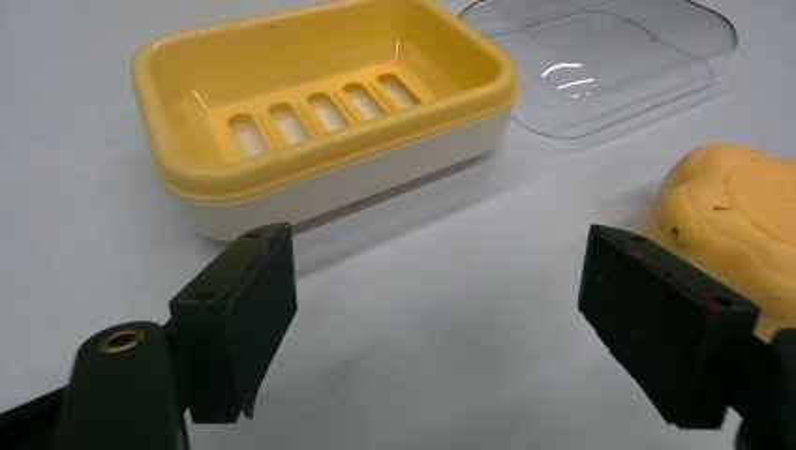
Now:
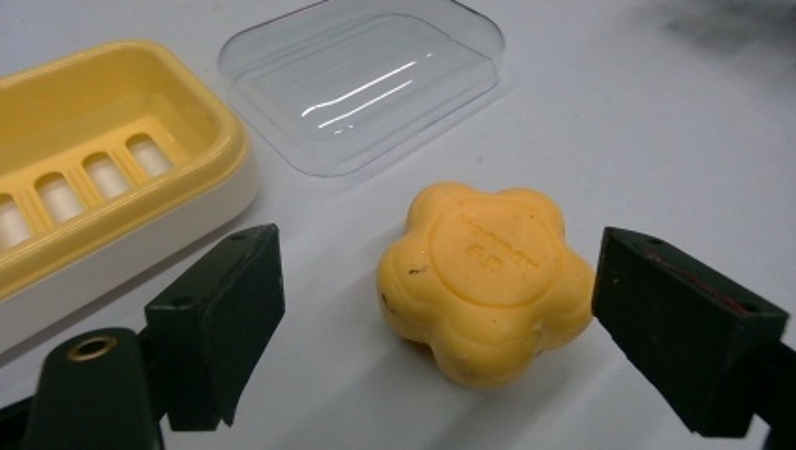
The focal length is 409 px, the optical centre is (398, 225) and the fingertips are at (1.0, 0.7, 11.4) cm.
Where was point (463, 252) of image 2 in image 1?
[768, 201]
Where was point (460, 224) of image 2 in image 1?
[757, 177]
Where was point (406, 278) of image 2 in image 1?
[709, 213]
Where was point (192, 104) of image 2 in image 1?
[455, 48]
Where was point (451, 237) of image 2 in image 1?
[750, 186]
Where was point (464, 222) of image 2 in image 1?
[761, 176]
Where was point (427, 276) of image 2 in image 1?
[733, 214]
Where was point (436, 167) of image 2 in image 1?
[662, 147]
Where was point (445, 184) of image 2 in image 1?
[726, 144]
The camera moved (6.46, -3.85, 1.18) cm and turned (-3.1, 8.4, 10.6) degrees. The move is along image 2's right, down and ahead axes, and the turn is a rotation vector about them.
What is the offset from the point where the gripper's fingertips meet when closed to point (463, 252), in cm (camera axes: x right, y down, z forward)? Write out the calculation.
Same point in image 1: (768, 201)
Lens distortion: small
Corrected for the turn = (768, 201) rotated by (3.1, -8.4, -10.6) degrees = (663, 127)
Shift in x = 663 - 463 = 200 px
Pixels from centre = 663 - 398 = 265 px
Depth = (focal length × move right - pixels from centre × move ahead) / shift = (409 × 6.46 - 265 × 1.18) / 200 = (2642.14 - 312.7) / 200 = 2329.44 / 200 = 11.6 cm
Right of the camera = (x - centre x) × depth / focal length = (463 - 398) × 11.6 / 409 = 1.8 cm
Down from the camera = (y - centre y) × depth / focal length = (252 - 225) × 11.6 / 409 = 0.8 cm
From the fingertips = (right, down, depth) - fingertips = (1.8, 0.8, 11.6) - (1.0, 0.7, 11.4) = (0.8, 0.1, 0.2) cm
Between the fingers? yes
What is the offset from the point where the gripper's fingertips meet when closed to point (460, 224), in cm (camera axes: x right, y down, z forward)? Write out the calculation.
Same point in image 1: (757, 177)
Lens distortion: small
Corrected for the turn = (757, 177) rotated by (3.1, -8.4, -10.6) degrees = (651, 107)
Shift in x = 651 - 460 = 191 px
Pixels from centre = 651 - 398 = 253 px
Depth = (focal length × move right - pixels from centre × move ahead) / shift = (409 × 6.46 - 253 × 1.18) / 191 = (2642.14 - 298.54) / 191 = 2343.6 / 191 = 12.3 cm
Right of the camera = (x - centre x) × depth / focal length = (460 - 398) × 12.3 / 409 = 1.9 cm
Down from the camera = (y - centre y) × depth / focal length = (224 - 225) × 12.3 / 409 = 0.0 cm
From the fingertips = (right, down, depth) - fingertips = (1.9, 0.0, 12.3) - (1.0, 0.7, 11.4) = (0.9, -0.7, 0.9) cm
Between the fingers? maybe
